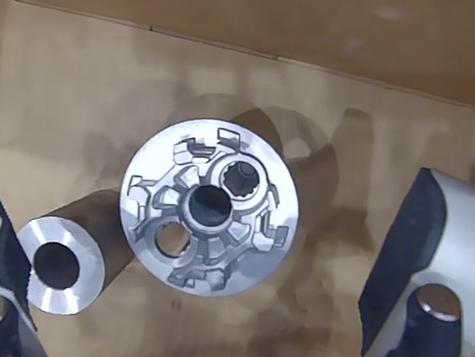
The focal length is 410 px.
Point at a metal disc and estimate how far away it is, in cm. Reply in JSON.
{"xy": [168, 217], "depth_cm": 12.6}
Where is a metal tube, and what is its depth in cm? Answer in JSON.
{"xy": [62, 265], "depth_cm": 14.9}
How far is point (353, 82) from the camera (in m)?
0.167
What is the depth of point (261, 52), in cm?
16.9
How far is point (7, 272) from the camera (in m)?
0.091
